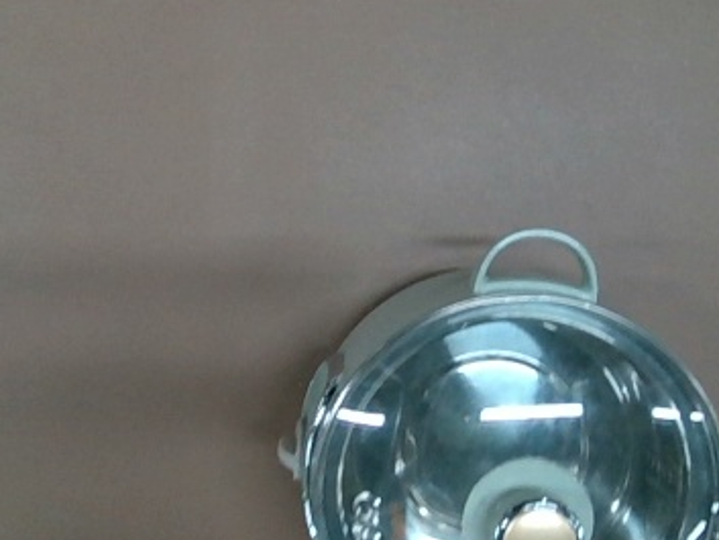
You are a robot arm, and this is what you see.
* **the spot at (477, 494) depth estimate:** 17in.
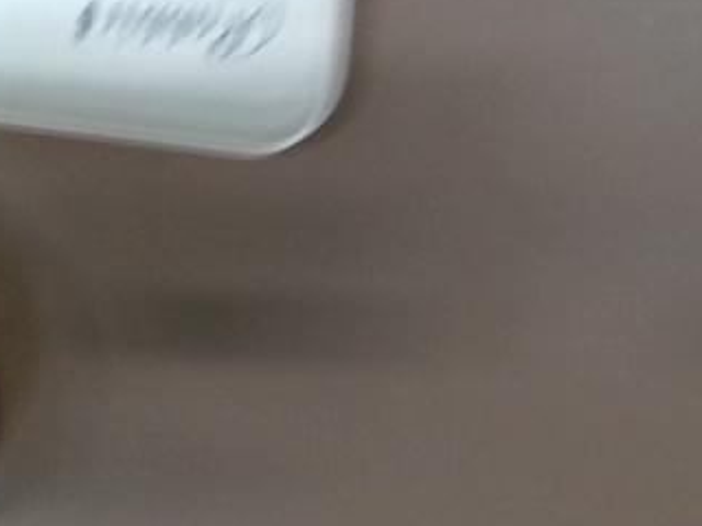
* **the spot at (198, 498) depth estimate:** 16in.
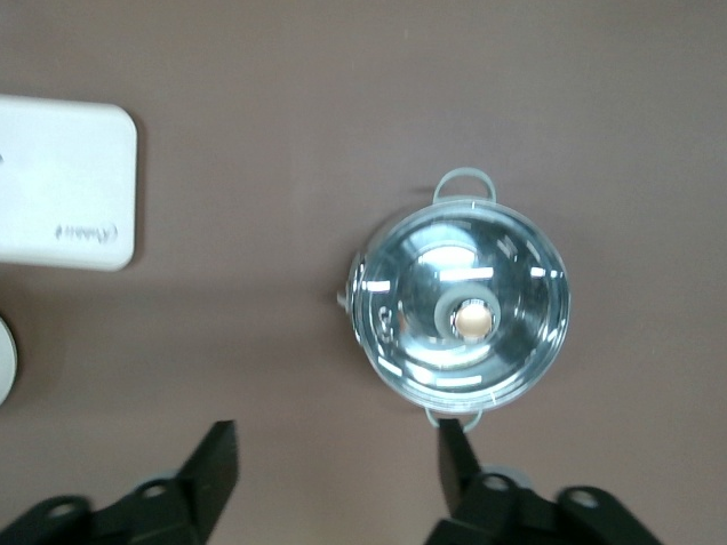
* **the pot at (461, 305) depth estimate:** 17in.
